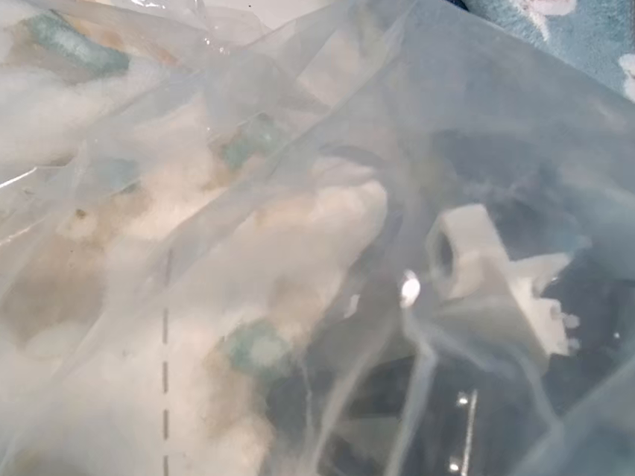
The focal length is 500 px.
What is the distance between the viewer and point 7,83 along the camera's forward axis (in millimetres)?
216

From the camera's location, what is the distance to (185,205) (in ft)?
0.743

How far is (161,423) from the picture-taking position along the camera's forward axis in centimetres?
19.1

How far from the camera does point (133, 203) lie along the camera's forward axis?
0.711 feet

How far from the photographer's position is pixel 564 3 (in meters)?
0.434

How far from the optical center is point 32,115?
216 millimetres

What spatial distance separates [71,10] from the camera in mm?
266

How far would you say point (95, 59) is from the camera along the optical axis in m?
0.252
